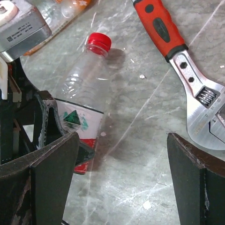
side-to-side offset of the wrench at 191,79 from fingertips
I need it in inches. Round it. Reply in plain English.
Seen from the wrist camera, the wrench at 191,79 is offset from the fingertips by 3 inches to the right.
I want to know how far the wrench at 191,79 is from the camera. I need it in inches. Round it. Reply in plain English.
The range from the camera to the wrench at 191,79 is 9 inches.
